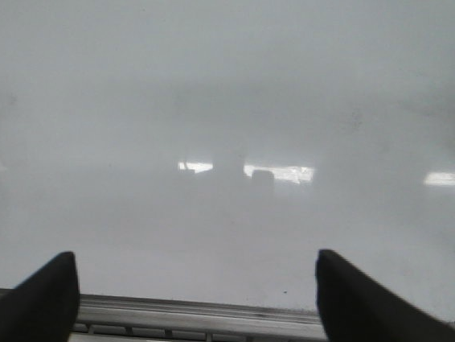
Prompt: would 10 in of forward travel leave the gripper short of the whiteboard near [193, 138]
Response: no

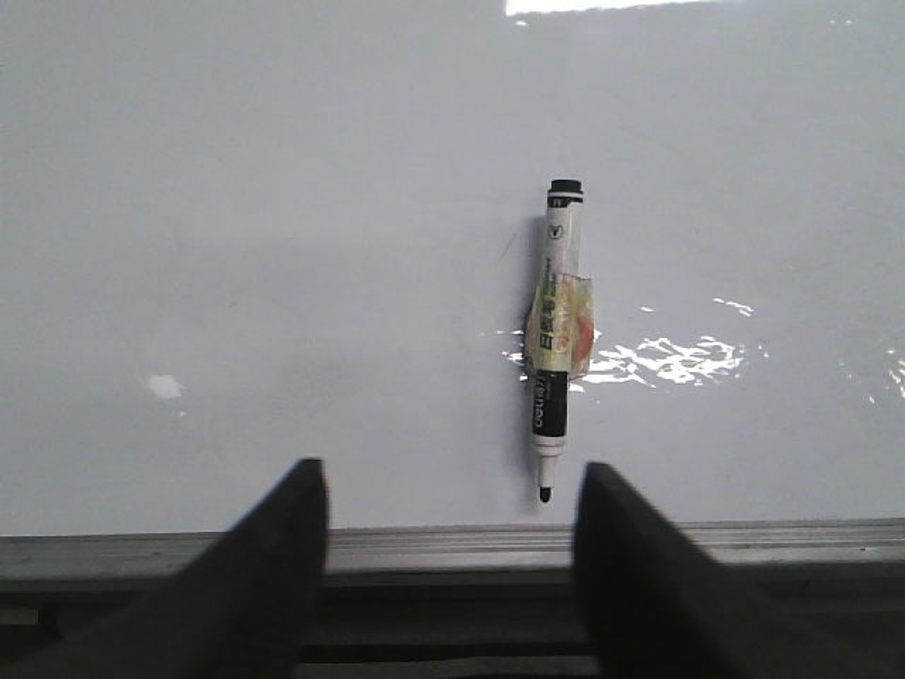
Prompt: would 17 in of forward travel leave the gripper short of the whiteboard near [272, 212]
Response: no

